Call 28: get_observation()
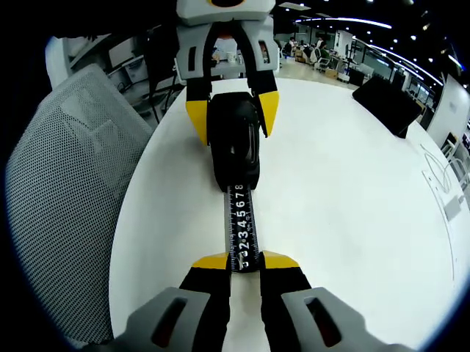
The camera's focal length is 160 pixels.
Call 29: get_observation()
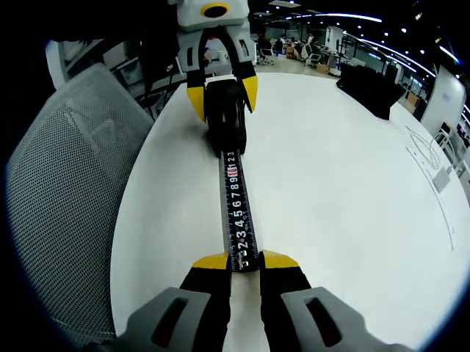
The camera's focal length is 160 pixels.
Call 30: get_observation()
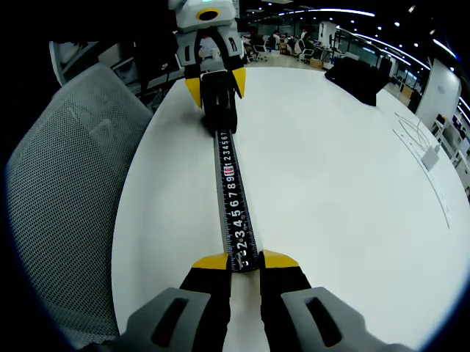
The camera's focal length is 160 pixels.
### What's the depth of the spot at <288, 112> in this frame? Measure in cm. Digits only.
25.6

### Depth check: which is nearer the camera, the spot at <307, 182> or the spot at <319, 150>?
spot at <307, 182>

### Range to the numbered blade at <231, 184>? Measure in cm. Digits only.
16.0

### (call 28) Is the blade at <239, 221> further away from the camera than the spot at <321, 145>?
No.

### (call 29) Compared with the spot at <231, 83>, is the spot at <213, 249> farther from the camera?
No.

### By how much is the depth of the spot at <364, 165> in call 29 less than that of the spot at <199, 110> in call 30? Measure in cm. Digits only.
10.0

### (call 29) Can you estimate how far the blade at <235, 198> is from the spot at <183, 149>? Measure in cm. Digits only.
12.1

